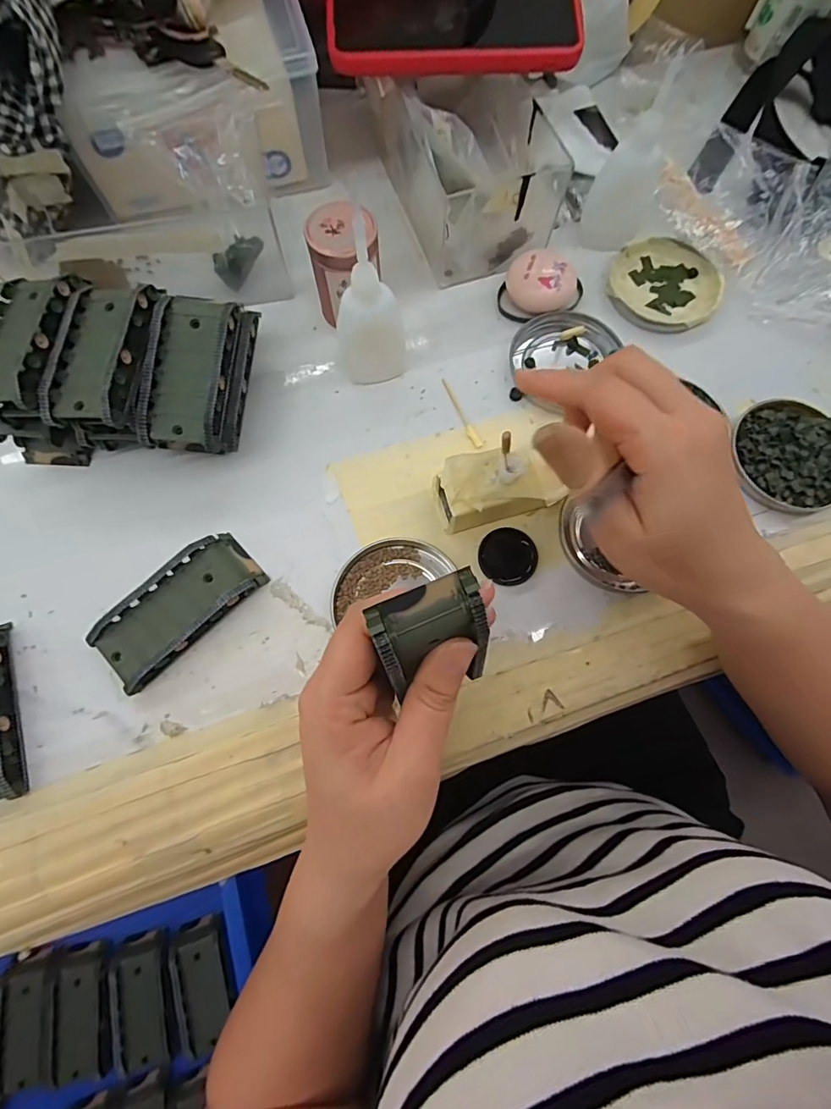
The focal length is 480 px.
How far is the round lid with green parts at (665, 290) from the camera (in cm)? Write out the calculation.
Edge pixels: (606, 285), (724, 285)
Real size ≈ 8.8 cm
Apparent size = 724 - 606 = 118 px
Distance = focal length × real size / apparent size = 480 × 8.8 / 118 = 35.8 cm
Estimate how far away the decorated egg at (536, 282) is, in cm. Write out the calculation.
Edge pixels: (504, 282), (577, 282)
Real size ≈ 5.3 cm
Apparent size = 577 - 504 = 73 px
Distance = focal length × real size / apparent size = 480 × 5.3 / 73 = 34.8 cm
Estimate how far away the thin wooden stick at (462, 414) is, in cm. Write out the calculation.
Edge pixels: (442, 381), (481, 448)
Real size ≈ 5.3 cm
Apparent size = √((481 - 442)² + (448 - 381)²) = 78 px
Distance = focal length × real size / apparent size = 480 × 5.3 / 78 = 32.6 cm
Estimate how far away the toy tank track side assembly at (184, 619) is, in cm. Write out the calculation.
Edge pixels: (108, 664), (243, 548)
Real size ≈ 10.6 cm
Apparent size = √((243 - 108)² + (664 - 548)²) = 178 px
Distance = focal length × real size / apparent size = 480 × 10.6 / 178 = 28.6 cm
